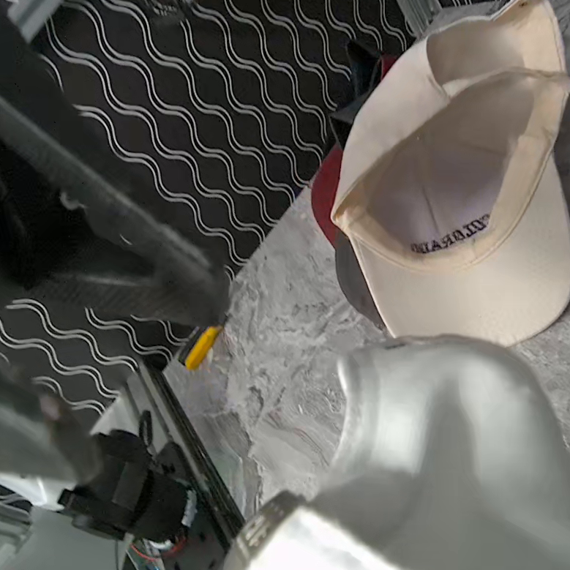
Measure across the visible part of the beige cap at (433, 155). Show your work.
Physical size ≈ 18.2 cm
Edges: (349, 135), (561, 187)
Apparent size = √((561 − 349)² + (187 − 135)²) = 218 px
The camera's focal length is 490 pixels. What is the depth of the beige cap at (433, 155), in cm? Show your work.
Depth = focal length × physical size ÷ apparent size = 490 × 18.2 ÷ 218 = 40.9 cm
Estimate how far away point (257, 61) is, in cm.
74.4
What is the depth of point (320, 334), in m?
0.584
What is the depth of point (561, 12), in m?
0.611
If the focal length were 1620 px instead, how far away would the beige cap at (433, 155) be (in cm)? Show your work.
Depth = focal length × physical size ÷ apparent size = 1620 × 18.2 ÷ 218 = 135.2 cm
